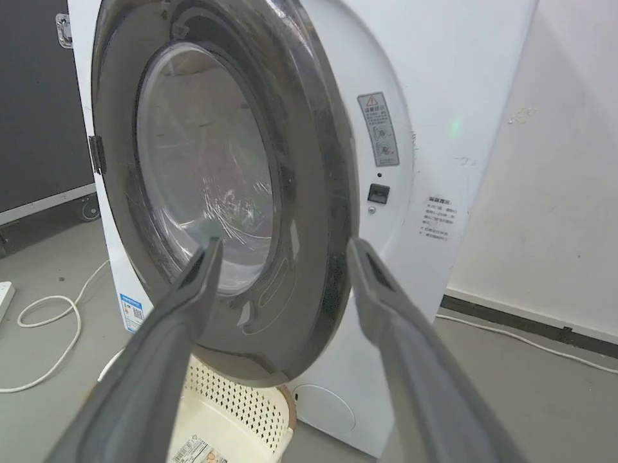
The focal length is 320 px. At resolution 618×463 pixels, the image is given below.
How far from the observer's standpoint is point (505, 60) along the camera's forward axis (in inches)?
11.20

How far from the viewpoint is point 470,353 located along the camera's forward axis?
0.830 meters

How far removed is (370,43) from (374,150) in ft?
0.361

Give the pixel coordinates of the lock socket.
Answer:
(379,193)

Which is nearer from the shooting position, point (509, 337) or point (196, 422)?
point (196, 422)

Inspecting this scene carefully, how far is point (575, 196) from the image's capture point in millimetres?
765

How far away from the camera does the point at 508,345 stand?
2.848 ft

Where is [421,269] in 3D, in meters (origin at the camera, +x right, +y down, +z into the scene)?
(0.131, 0.045, 0.383)

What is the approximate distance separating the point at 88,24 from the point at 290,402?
0.649 m

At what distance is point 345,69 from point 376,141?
86 mm

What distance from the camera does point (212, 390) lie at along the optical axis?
60.6 centimetres

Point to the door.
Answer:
(214, 186)

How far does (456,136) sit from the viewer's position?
0.319m

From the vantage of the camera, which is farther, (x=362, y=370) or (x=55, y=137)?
(x=55, y=137)

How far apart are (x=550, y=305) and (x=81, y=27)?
3.890 ft

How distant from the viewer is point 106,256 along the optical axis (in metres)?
1.044

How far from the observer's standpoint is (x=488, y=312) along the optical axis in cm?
93.3

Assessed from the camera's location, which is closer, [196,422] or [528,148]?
[196,422]

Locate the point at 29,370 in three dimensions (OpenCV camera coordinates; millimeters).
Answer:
(-617, 310, 620)
